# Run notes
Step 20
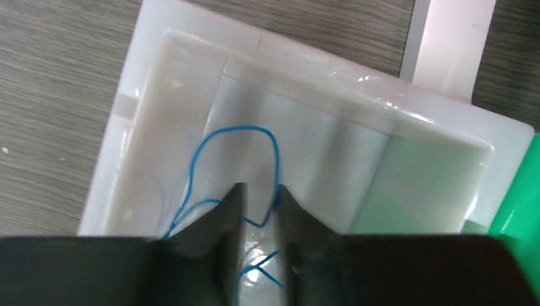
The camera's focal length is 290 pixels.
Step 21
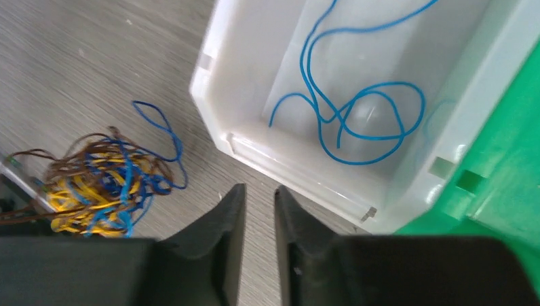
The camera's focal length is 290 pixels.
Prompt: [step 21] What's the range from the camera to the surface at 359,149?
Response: 193mm

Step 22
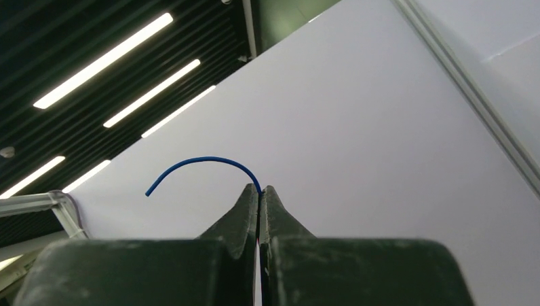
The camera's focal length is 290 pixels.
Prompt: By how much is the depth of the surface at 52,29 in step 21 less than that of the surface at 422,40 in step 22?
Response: 476mm

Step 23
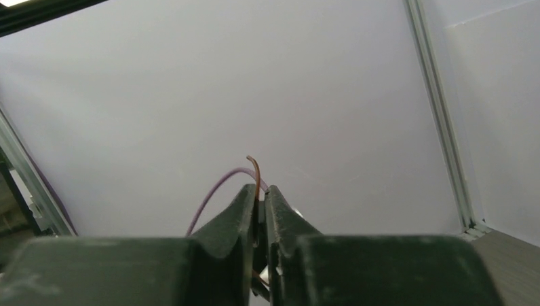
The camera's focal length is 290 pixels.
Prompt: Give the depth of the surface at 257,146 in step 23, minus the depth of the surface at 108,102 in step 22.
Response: -2024mm

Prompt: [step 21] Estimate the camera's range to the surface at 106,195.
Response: 177mm

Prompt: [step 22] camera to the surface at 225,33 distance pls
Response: 3043mm

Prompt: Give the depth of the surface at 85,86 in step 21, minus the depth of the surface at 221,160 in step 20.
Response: 123mm

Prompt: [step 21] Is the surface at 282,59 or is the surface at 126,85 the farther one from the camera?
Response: The surface at 126,85

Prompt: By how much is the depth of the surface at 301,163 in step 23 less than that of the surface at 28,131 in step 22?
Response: 1645mm

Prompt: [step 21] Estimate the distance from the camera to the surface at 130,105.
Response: 268mm

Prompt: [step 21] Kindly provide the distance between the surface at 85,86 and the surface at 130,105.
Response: 62mm

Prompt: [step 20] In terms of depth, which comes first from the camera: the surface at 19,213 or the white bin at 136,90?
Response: The white bin at 136,90

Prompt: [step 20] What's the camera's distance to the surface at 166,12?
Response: 84mm

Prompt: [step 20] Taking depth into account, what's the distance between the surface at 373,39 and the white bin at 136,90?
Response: 125mm

